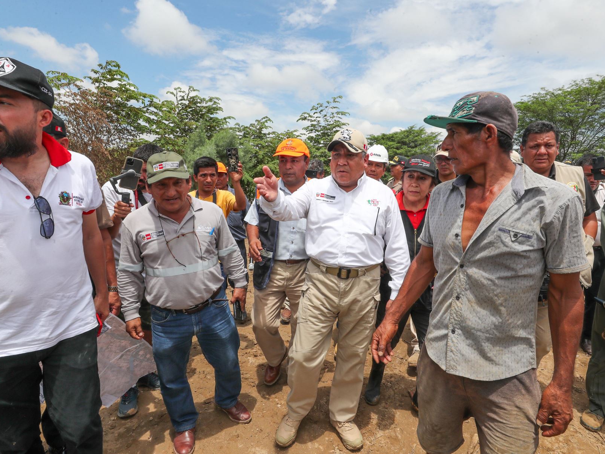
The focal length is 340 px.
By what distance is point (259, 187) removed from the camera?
8.06 ft

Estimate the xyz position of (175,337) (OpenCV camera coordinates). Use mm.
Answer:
(-984, 853, 2606)

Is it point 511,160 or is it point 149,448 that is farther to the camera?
point 149,448

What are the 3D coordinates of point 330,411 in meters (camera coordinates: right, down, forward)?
(0.23, 1.56, 2.91)

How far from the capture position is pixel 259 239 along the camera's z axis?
3.58 metres

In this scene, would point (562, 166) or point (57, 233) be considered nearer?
point (57, 233)

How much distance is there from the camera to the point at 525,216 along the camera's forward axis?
63.8 inches

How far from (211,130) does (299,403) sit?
1704 centimetres

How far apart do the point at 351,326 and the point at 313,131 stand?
15679 millimetres

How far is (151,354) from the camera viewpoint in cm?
290

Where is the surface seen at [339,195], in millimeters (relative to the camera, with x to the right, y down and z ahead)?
(299, -258, 2808)

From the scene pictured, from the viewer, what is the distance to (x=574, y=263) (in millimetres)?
1578

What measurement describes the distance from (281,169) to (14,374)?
2.75 metres

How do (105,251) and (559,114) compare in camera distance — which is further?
(559,114)

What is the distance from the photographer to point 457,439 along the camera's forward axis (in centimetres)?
202

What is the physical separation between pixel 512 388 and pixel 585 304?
13.5 ft

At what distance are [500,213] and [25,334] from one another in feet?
8.13

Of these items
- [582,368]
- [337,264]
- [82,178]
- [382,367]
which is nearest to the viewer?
[82,178]

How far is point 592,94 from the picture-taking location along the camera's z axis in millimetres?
21404

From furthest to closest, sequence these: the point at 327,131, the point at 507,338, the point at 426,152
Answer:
1. the point at 426,152
2. the point at 327,131
3. the point at 507,338

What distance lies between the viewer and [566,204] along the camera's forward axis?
1.57 m

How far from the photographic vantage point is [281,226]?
3460 millimetres

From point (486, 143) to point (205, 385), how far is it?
11.0 ft
